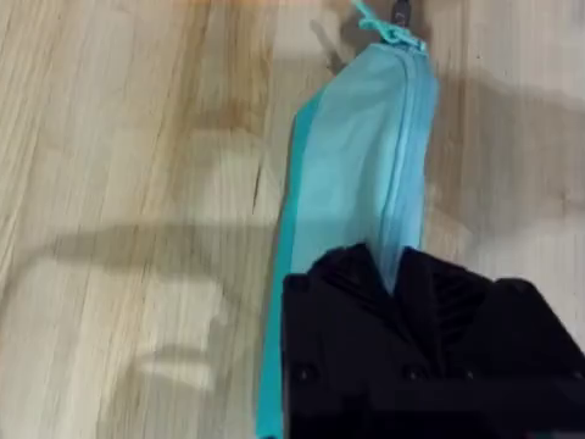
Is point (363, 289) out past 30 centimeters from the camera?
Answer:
No
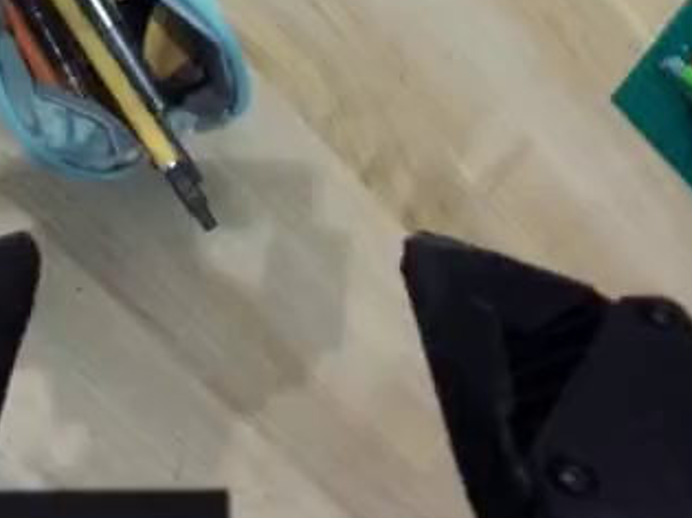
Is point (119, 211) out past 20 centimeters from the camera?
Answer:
Yes
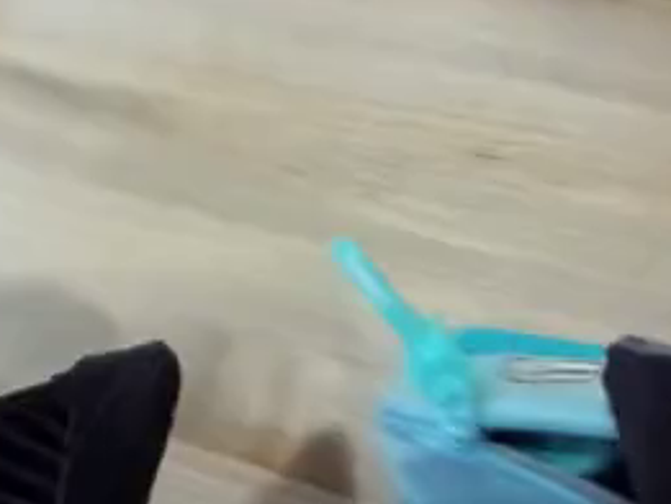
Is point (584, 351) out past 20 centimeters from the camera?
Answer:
Yes
